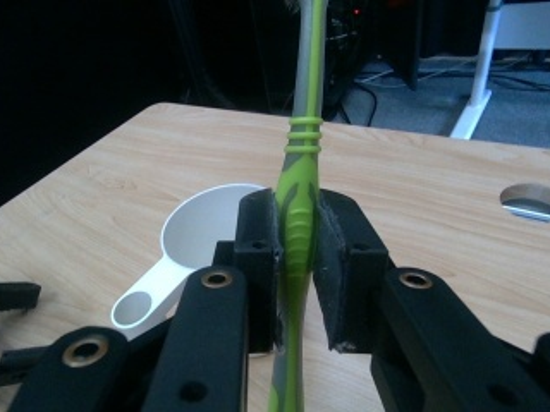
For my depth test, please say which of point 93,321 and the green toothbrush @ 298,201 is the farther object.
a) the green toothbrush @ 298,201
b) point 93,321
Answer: b
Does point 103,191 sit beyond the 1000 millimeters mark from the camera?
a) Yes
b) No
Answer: b
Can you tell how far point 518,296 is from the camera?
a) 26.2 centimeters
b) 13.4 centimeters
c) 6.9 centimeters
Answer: a
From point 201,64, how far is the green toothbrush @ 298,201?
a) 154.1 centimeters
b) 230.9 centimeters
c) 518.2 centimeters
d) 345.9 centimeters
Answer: a
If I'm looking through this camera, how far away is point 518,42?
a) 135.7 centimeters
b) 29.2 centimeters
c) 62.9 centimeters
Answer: a
